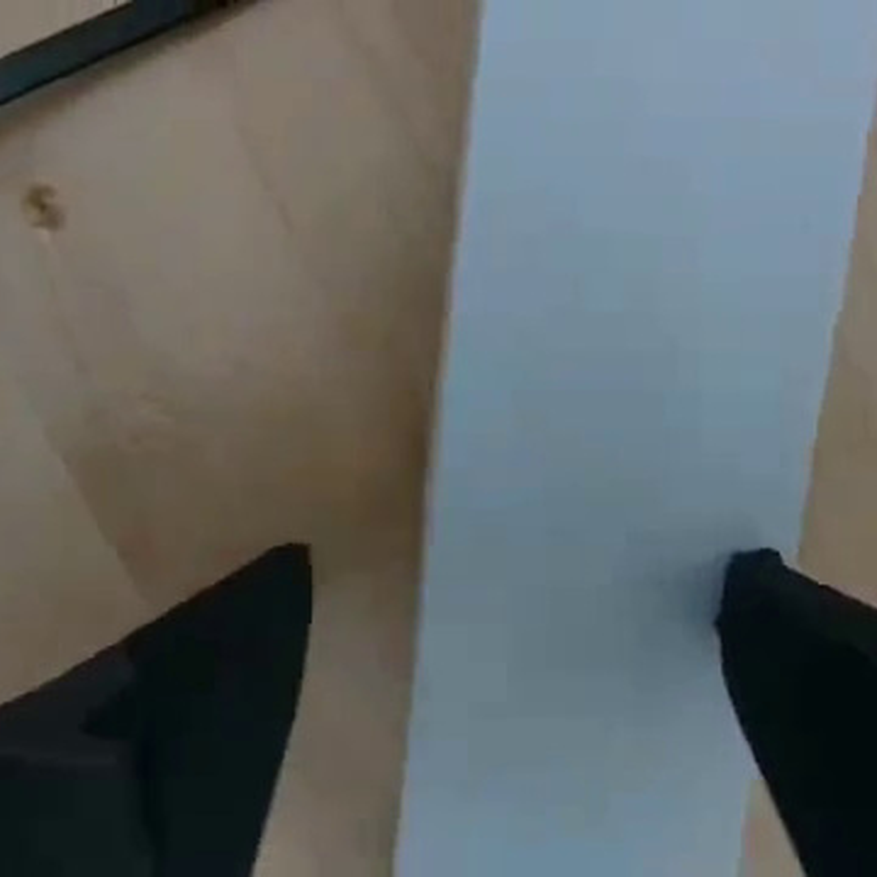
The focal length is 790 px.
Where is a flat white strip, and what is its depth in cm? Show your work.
Location: (649, 366)
Edge pixels: (441, 416), (807, 456)
Apparent span = √((807 − 441)² + (456 − 416)²) = 368 px
True span ≈ 4.6 cm
Distance = focal length × true span / apparent span = 790 × 4.6 / 368 = 9.9 cm
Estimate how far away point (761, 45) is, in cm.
9.0
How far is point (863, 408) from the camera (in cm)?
11.4
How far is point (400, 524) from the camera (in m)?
0.115
